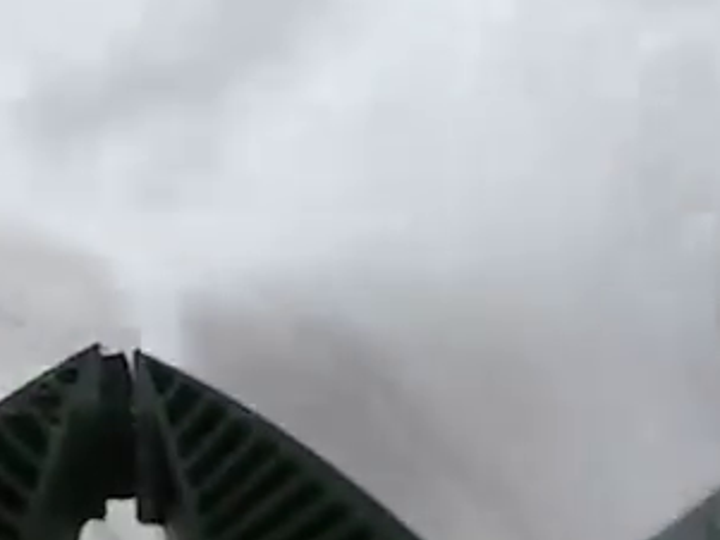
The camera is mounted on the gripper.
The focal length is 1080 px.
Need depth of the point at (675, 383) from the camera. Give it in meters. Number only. 0.156
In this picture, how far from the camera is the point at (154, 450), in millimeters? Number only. 119
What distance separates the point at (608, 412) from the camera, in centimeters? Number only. 15.7
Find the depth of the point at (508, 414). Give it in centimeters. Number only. 15.6
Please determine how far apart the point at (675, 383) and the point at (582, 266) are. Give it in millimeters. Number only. 24
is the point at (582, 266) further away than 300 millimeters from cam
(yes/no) no
